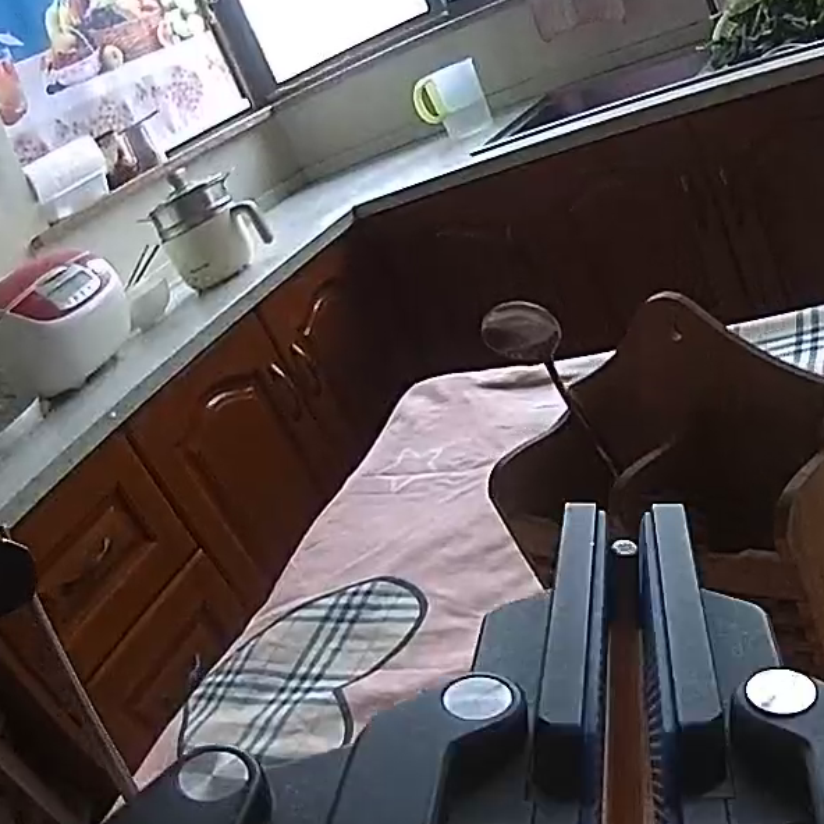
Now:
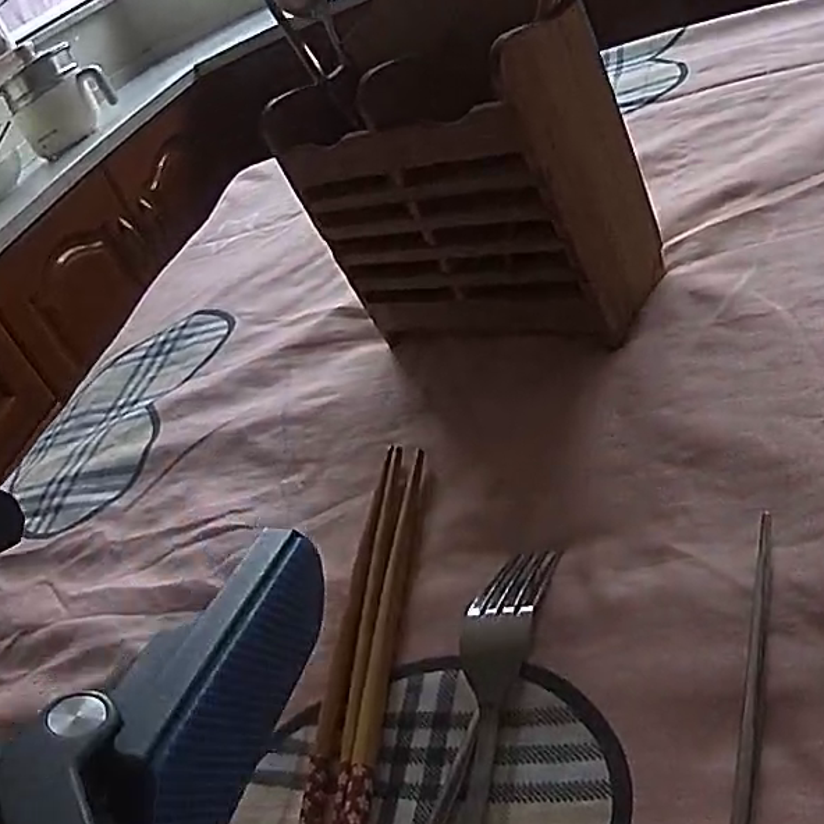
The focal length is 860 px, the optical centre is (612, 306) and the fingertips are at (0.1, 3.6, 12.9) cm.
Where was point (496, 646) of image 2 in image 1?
out of view
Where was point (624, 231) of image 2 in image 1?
out of view
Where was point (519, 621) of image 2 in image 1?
out of view
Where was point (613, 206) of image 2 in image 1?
out of view
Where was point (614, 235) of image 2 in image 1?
out of view
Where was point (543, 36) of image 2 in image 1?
out of view
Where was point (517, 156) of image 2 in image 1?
[791, 602]
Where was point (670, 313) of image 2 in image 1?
out of view
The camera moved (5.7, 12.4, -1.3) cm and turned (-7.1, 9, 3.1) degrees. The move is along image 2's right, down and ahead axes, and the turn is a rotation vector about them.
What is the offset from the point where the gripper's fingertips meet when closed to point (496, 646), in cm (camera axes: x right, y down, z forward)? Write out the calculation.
Match in image 1: out of view, so can't triangulate
Estimated depth ≈ 24.5 cm
Right of the camera ≈ -3.5 cm
Down from the camera ≈ 10.3 cm
From the fingertips = (right, down, depth) − fingertips = (-3.5, 10.3, 24.5) − (0.1, 3.6, 12.9) = (-3.6, 6.7, 11.6) cm
Between the fingers? no
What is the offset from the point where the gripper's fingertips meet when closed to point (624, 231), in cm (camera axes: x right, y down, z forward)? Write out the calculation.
Match in image 1: out of view, so can't triangulate
Estimated depth ≈ 37.0 cm
Right of the camera = (x − centre x) × depth / focal length = (624 − 612) × 37.0 / 860 = 0.5 cm
Down from the camera = (y − centre y) × depth / focal length = (231 − 306) × 37.0 / 860 = -3.2 cm
From the fingertips = (right, down, depth) − fingertips = (0.5, -3.2, 37.0) − (0.1, 3.6, 12.9) = (0.4, -6.8, 24.1) cm
Between the fingers? no
